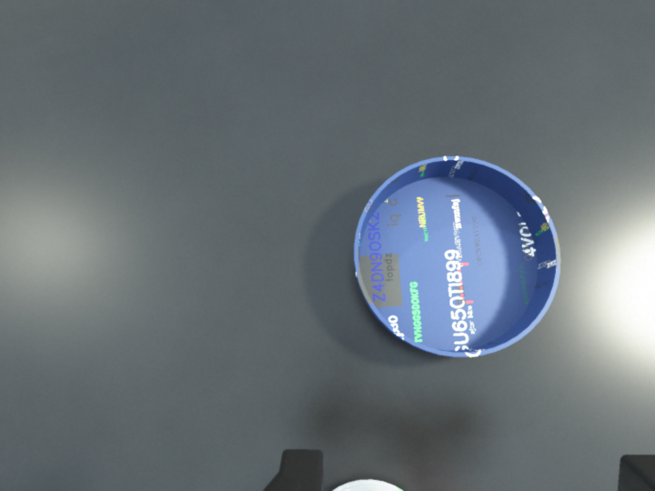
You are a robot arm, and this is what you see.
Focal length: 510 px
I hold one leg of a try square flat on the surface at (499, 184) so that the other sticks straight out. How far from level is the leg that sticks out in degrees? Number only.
4
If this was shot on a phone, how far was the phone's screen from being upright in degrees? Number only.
77
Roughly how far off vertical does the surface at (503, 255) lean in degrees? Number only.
90
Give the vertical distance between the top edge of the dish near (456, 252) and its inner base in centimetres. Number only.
1.8
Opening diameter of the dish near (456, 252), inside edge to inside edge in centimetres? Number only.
8.0
